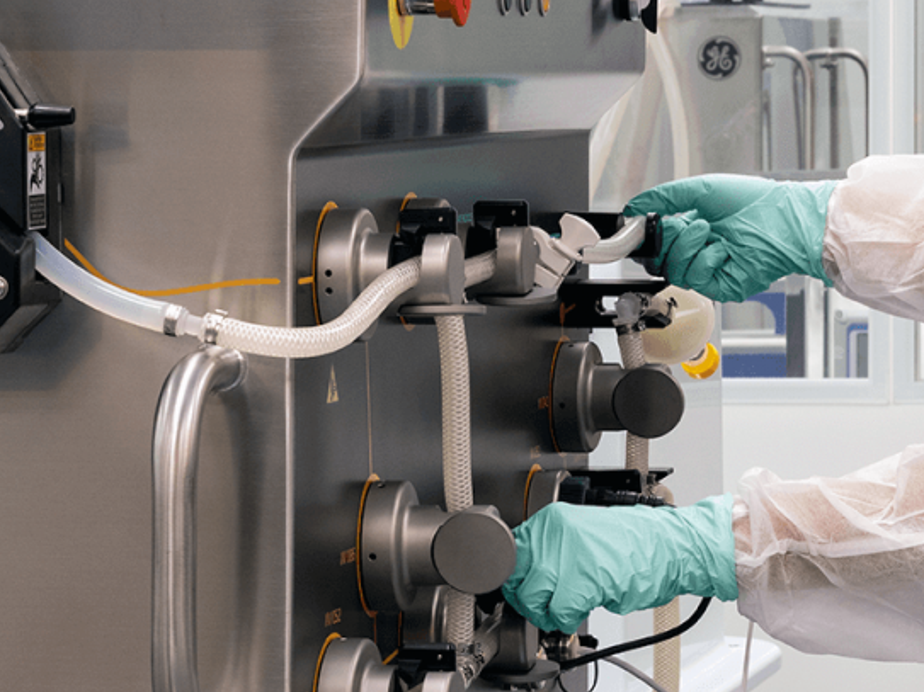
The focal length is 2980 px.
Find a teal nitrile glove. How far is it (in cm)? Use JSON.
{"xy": [620, 560], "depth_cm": 175.2}
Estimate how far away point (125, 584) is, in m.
1.548
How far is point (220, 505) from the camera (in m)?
1.532
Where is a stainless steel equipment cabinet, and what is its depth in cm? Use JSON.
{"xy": [225, 184], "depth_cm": 153.2}
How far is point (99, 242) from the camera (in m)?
1.549
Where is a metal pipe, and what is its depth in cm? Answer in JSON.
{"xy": [182, 556], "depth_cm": 145.8}
